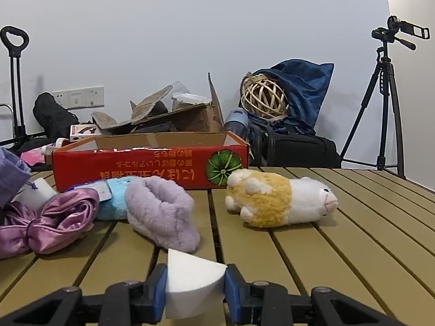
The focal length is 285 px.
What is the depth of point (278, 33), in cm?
104.5
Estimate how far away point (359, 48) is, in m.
1.052
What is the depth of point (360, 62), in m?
1.076
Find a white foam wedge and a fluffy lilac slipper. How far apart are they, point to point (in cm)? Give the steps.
White foam wedge: pixel (193, 284), depth ≈ 12.6 cm
Fluffy lilac slipper: pixel (161, 213), depth ≈ 24.7 cm
Difference in the image plane ≈ 4.1 cm
Depth difference = 24.7 - 12.6 = 12.1 cm
Total distance = sqrt(difference in the image plane^2 + depth difference^2) = sqrt(4.1^2 + 12.1^2) = 12.8 cm
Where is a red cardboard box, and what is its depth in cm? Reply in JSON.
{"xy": [153, 161], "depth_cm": 43.9}
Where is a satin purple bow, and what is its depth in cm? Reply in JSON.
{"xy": [43, 222], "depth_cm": 24.6}
